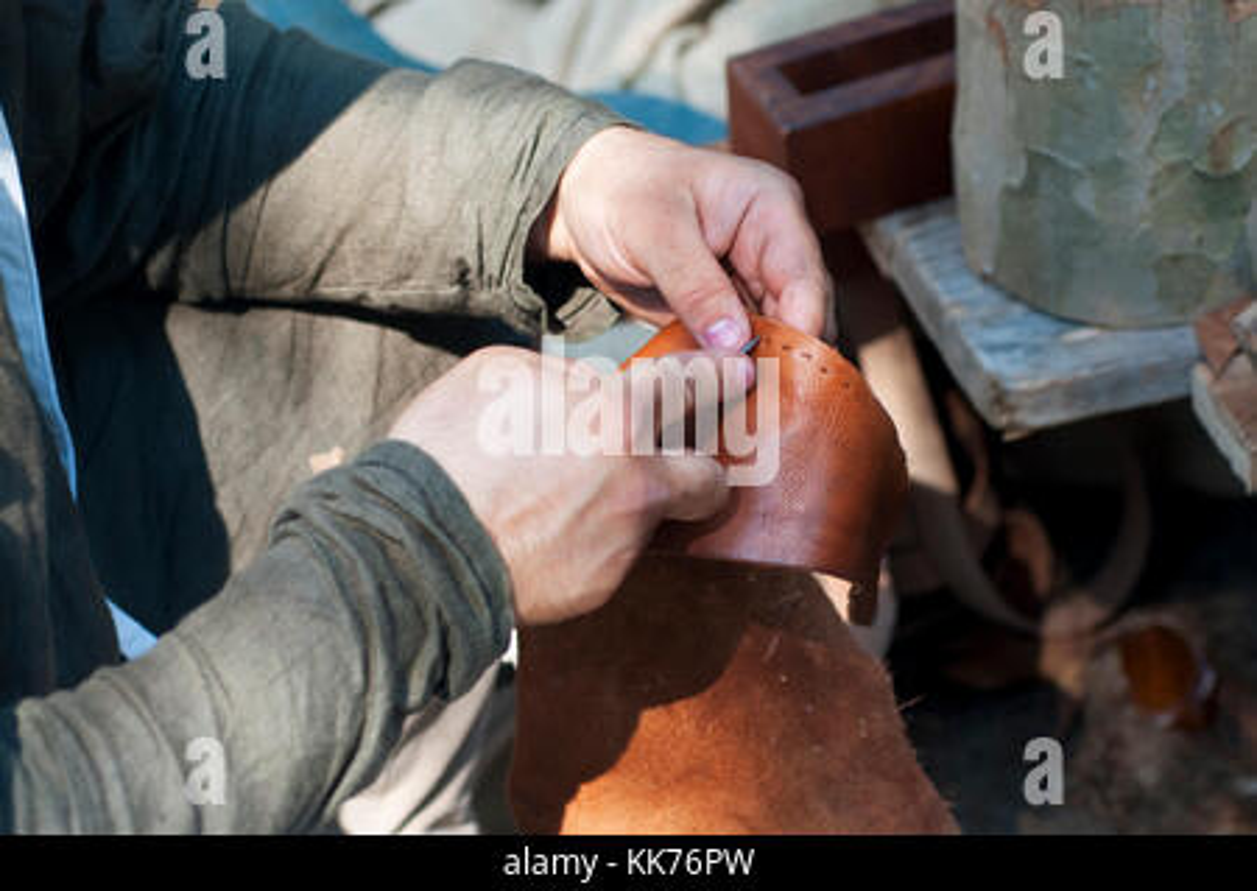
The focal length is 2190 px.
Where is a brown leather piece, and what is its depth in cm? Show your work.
Pixel: (736, 654)
Edges: (629, 833), (875, 403)
Span in the image = √((875 - 629)² + (833 - 403)²) = 495 px
Physical span ≈ 19.0 cm
Distance from the camera = focal length × physical span / span in the image = 2190 × 19.0 / 495 = 84.1 cm
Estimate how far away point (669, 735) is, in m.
0.838
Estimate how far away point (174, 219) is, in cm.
89.5
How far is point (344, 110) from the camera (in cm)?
89.7
